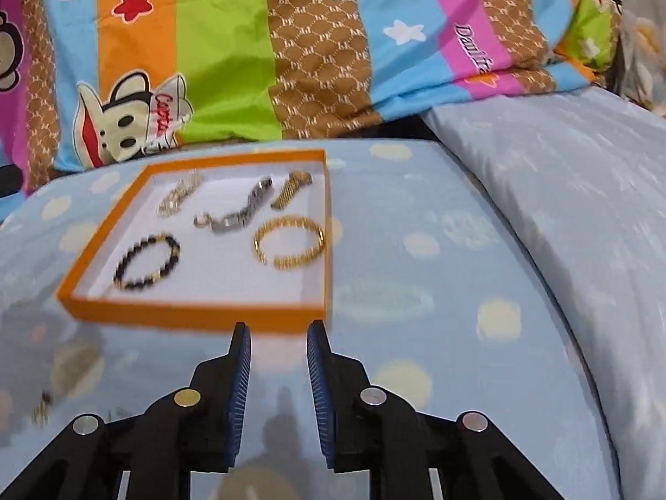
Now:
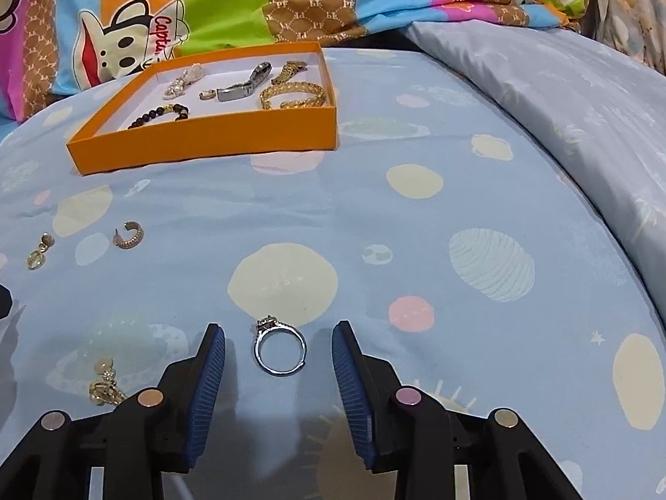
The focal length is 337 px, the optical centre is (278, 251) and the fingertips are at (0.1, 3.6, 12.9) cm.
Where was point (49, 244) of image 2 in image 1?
[49, 401]
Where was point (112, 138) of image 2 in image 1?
[98, 303]
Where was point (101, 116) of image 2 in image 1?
[91, 250]
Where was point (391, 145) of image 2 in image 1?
[389, 328]
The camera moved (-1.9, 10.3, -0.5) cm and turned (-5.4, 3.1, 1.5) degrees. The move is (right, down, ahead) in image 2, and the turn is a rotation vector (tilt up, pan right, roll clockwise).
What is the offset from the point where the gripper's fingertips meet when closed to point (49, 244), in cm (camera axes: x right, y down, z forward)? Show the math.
Match in image 1: (49, 401)
Lens distortion: too large to triangulate
Estimated depth ≈ 19.2 cm
Right of the camera ≈ -15.7 cm
Down from the camera ≈ -0.5 cm
From the fingertips = (right, down, depth) - fingertips = (-15.7, -0.5, 19.2) - (0.1, 3.6, 12.9) = (-15.8, -4.1, 6.3) cm
Would closing now pinch that exact spot? no
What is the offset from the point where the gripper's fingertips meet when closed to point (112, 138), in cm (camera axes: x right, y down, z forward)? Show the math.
Match in image 1: (98, 303)
Lens distortion: too large to triangulate
Estimated depth ≈ 21.4 cm
Right of the camera ≈ -12.1 cm
Down from the camera ≈ -8.2 cm
From the fingertips = (right, down, depth) - fingertips = (-12.1, -8.2, 21.4) - (0.1, 3.6, 12.9) = (-12.2, -11.8, 8.5) cm
Would closing now pinch that exact spot? no
